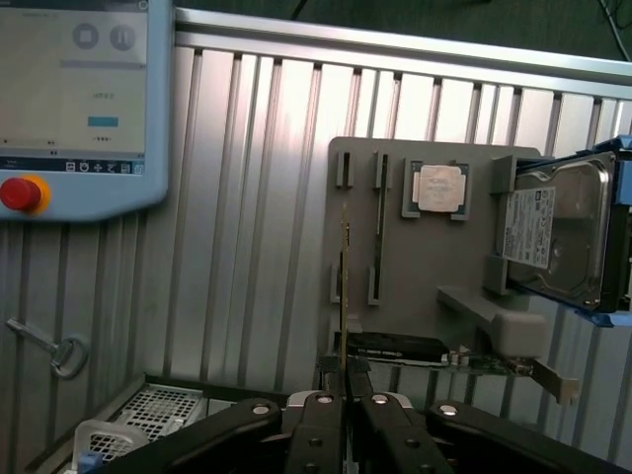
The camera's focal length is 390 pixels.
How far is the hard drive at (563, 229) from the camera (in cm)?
28.3
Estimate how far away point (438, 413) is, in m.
0.098
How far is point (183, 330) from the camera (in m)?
0.400
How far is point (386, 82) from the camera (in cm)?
38.2
